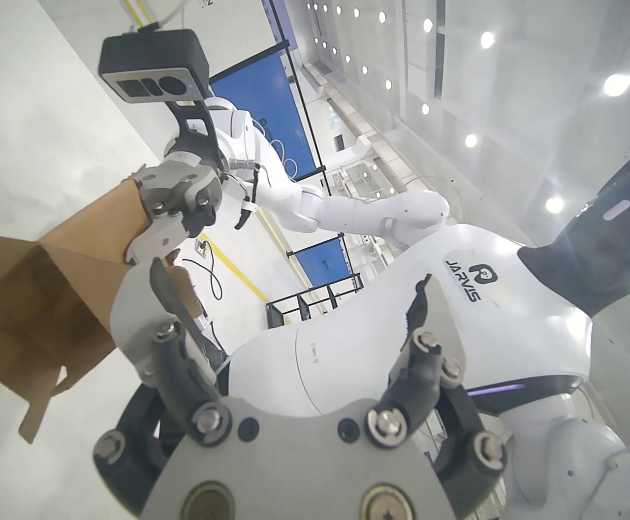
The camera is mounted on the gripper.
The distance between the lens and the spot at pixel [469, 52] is 310 cm.
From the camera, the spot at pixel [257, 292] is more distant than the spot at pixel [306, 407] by 214 cm.
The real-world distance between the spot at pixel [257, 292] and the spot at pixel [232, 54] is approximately 243 cm.
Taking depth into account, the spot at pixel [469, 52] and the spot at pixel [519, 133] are 138 cm apart.
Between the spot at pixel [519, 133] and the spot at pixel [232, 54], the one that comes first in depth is the spot at pixel [232, 54].
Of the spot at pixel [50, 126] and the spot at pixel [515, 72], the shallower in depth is the spot at pixel [50, 126].
